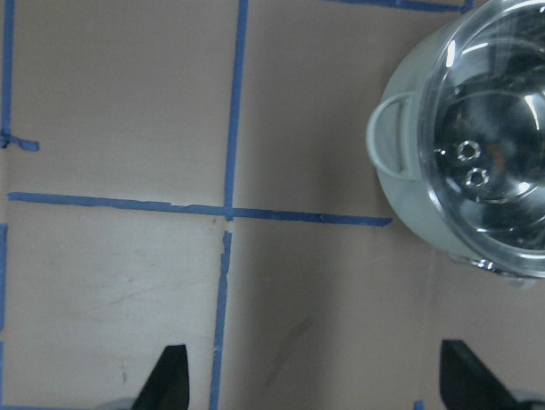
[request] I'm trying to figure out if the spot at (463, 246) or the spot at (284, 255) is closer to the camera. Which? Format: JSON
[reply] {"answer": "spot at (463, 246)"}
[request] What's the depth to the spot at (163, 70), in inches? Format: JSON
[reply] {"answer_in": 17.1}
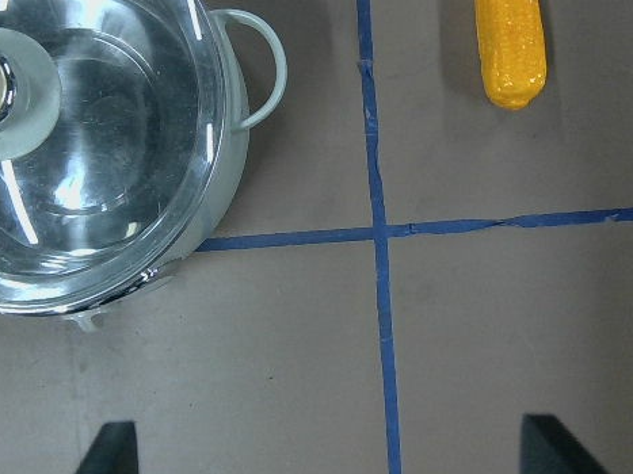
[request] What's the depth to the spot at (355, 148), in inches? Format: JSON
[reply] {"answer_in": 19.0}
